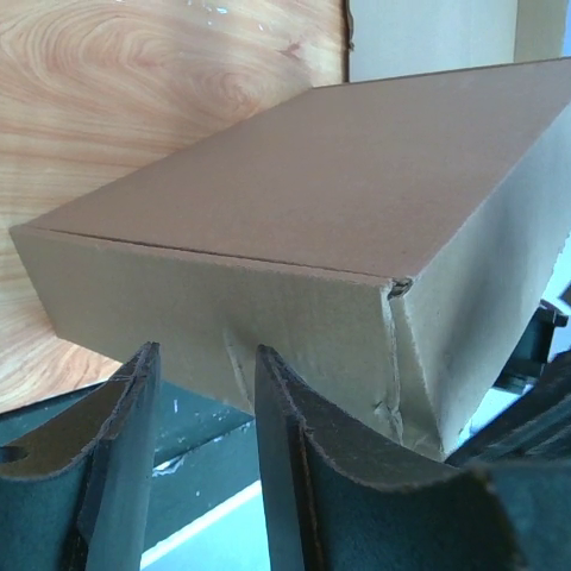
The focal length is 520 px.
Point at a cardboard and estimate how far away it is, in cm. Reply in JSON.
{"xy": [344, 237], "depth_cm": 14.8}
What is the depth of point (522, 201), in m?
0.177
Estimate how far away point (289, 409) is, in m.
0.093
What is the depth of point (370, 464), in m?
0.067
